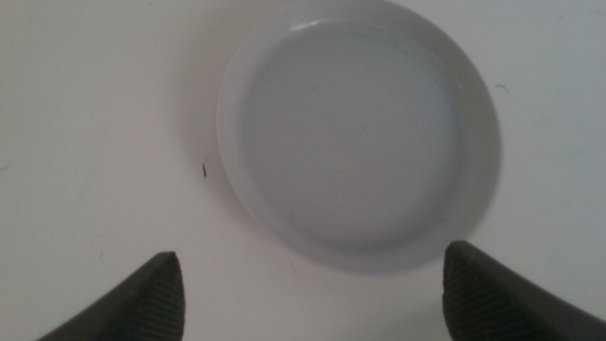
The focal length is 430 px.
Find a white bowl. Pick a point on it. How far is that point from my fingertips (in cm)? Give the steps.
Where the fingertips would meet: pixel (321, 275), depth: about 11.9 cm
White bowl: pixel (361, 148), depth: about 28.3 cm
Ahead = object depth - fingertip depth = 28.3 - 11.9 = 16.4 cm
Right of the fingertips: about 3.2 cm
Down from the fingertips: about -4.5 cm
Straight-line distance = sqrt(ahead^2 + right^2 + down^2) = sqrt(16.4^2 + 3.2^2 + (-4.5)^2) = 17.3 cm
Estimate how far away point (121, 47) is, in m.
0.28
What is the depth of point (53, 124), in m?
0.25
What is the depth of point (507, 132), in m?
0.31
